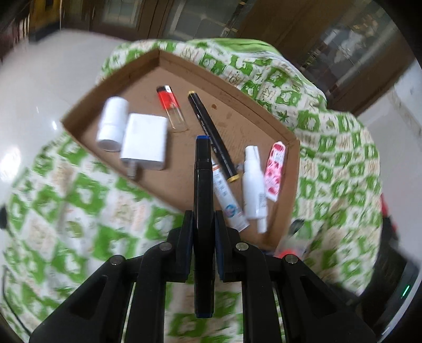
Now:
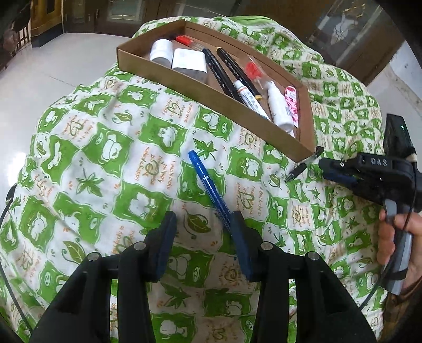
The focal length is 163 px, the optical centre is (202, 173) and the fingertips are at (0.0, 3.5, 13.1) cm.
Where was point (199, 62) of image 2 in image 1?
[155, 143]
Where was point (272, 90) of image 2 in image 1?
[250, 164]
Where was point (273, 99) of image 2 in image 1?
[248, 180]
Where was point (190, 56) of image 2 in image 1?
[146, 131]
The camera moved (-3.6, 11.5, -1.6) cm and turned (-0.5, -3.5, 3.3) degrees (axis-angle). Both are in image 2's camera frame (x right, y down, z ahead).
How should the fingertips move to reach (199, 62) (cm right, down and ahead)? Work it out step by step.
Match in image 1: (155, 143)
Lens distortion: too large to triangulate
Estimated depth ≈ 17.8 cm
Right of the camera ≈ -0.5 cm
Down from the camera ≈ -14.6 cm
Offset = (right, down, depth) - fingertips = (-0.5, -14.6, 17.8) - (0.0, 3.5, 13.1) = (-0.5, -18.1, 4.7) cm
Between the fingers? no
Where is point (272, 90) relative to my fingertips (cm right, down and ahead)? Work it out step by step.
Match in image 1: (250, 164)
Lens distortion: too large to triangulate
Estimated depth ≈ 21.6 cm
Right of the camera ≈ 10.9 cm
Down from the camera ≈ -13.0 cm
Offset = (right, down, depth) - fingertips = (10.9, -13.0, 21.6) - (0.0, 3.5, 13.1) = (10.9, -16.5, 8.5) cm
Between the fingers? no
